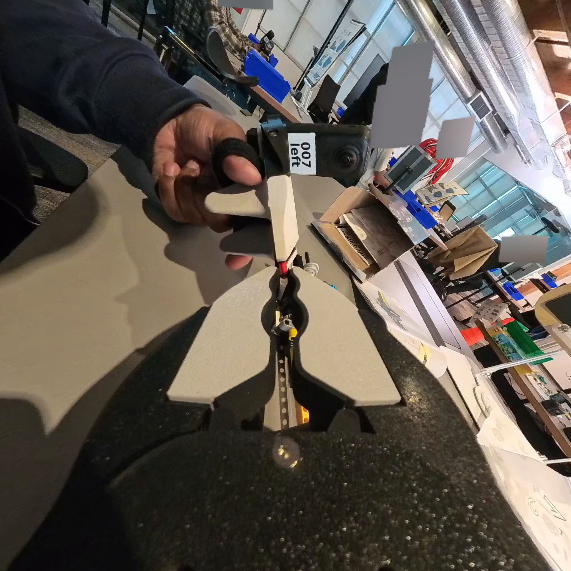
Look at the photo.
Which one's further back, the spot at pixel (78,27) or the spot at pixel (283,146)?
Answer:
spot at pixel (78,27)
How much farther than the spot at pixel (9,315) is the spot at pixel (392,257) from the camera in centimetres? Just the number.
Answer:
35.2
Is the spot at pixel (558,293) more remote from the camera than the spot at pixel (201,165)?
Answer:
yes
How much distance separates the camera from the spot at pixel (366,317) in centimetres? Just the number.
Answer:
9.2
